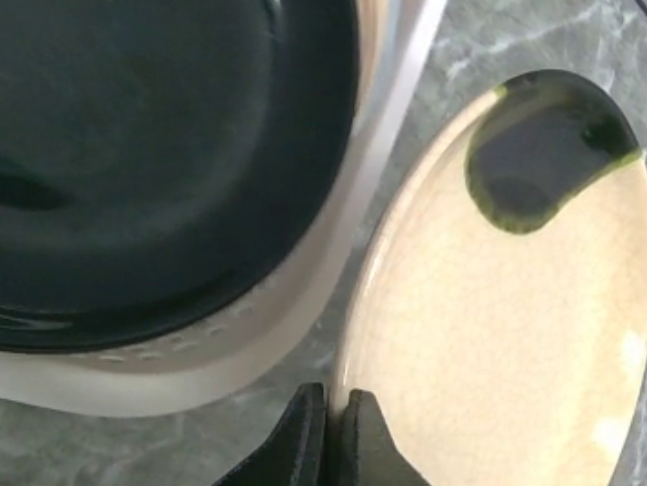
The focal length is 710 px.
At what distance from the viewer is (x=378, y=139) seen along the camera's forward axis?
251mm

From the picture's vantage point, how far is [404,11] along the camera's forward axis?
0.893ft

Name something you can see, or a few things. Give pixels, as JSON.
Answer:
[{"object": "dark plate", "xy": [48, 99]}]

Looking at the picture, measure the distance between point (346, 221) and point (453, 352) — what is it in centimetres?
7.5

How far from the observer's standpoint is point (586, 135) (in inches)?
7.63

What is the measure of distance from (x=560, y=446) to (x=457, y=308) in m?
0.07

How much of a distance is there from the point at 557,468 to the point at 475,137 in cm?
11.1

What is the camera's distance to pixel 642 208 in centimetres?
21.3

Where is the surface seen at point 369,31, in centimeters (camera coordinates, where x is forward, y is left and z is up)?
(23.1, -1.5, 6.6)

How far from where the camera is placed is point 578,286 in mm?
214

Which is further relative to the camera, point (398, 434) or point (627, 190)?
point (627, 190)

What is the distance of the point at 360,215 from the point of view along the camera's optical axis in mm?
243

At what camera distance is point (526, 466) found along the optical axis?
203 millimetres

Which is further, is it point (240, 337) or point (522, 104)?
point (240, 337)

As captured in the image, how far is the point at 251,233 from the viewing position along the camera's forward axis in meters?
0.18

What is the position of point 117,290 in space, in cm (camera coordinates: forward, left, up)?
(16.4, 4.6, -1.1)

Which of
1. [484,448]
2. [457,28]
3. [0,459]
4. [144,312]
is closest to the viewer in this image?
[144,312]

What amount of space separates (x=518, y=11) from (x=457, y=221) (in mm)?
306
